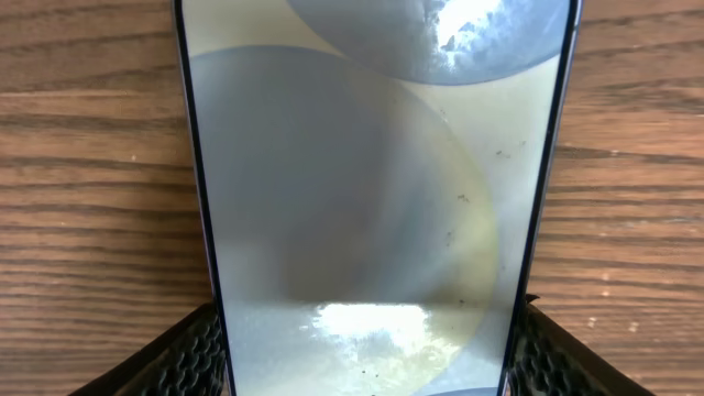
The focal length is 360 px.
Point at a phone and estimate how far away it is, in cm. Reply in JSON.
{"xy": [375, 105], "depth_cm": 7.4}
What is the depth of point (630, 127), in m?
0.083
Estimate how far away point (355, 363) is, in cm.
9.4
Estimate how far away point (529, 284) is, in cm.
9.9
